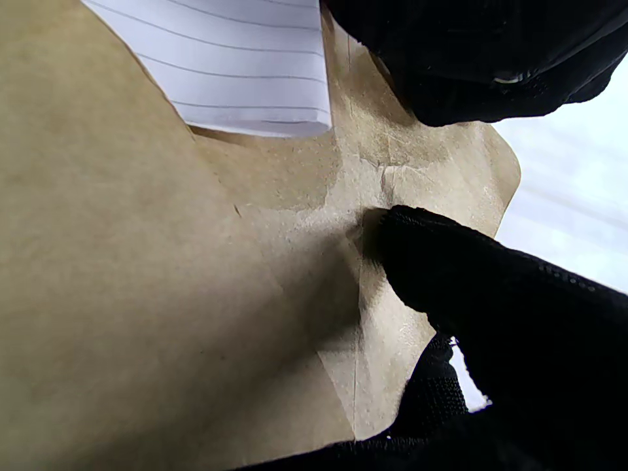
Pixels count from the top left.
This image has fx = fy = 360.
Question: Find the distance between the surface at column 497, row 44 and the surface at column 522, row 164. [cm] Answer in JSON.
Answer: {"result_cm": 58.6}

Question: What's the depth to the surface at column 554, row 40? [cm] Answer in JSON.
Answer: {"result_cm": 7.5}

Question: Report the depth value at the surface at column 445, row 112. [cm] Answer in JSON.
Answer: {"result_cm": 11.1}

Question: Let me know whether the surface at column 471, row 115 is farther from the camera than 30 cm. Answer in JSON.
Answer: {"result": false}

